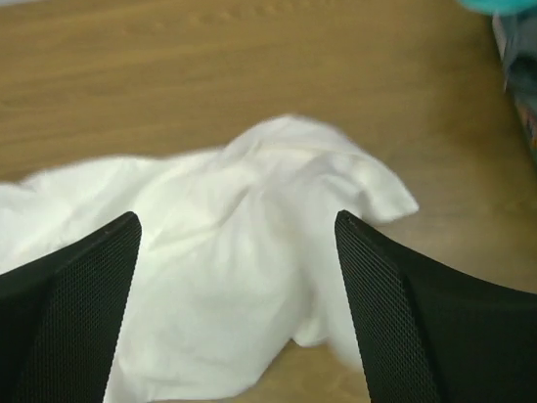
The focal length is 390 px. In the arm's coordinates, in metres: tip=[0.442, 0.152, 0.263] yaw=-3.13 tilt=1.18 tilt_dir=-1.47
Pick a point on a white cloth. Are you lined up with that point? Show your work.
White cloth: pixel (239, 276)
Spot straight below the gripper: (296, 261)
Gap right in the picture ~ -0.056 m
Gap up in the picture ~ -0.012 m
Picture right, in the arm's axes = (cos(yaw), sin(yaw)) = (cos(-3.13), sin(-3.13)) = (-1.000, -0.012)
Picture up, in the arm's axes = (-sin(yaw), cos(yaw)) = (0.012, -1.000)
Move = gap right * picture right + gap up * picture up = -0.056 * (-1.000, -0.012) + (-0.012) * (0.012, -1.000) = (0.056, 0.013) m
Target = tip + move = (0.442, 0.152) + (0.056, 0.013) = (0.498, 0.165) m
Length of the move = sqrt(0.056**2 + 0.013**2) = 0.057 m
Lined up (within 0.02 m)? 0.057 >= 0.02, so no
